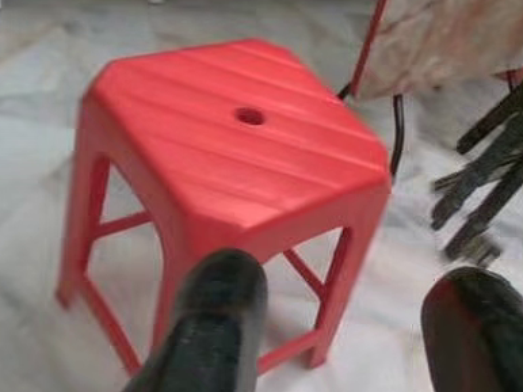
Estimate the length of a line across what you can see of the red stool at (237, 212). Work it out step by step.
Physical size ~ 38.7 cm
Edge pixels: (71, 191), (374, 230)
Size in the image = sqrt((374 - 71)**2 + (230 - 191)**2) = 305 px
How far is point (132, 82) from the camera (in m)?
0.584
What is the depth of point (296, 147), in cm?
59.4
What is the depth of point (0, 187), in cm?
96.1
